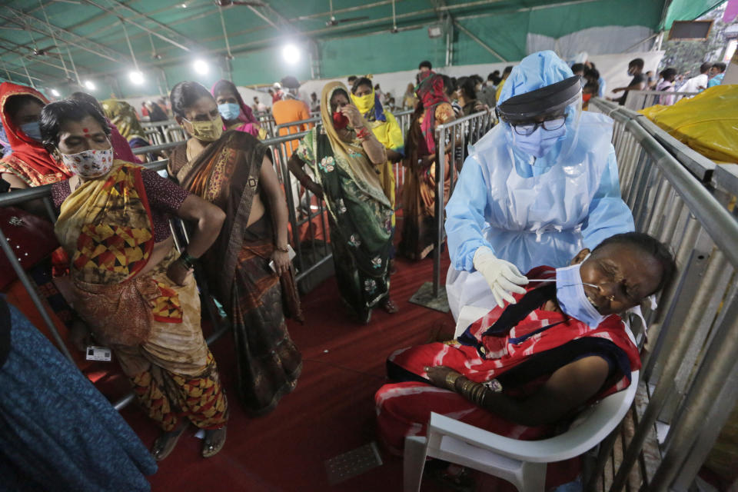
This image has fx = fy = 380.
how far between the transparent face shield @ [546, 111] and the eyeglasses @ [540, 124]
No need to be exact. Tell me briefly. Approximately 0.04 m.
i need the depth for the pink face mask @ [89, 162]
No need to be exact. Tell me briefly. 1.03 m from the camera.
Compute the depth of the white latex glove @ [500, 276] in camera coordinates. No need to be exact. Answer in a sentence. It's about 0.95 m away.
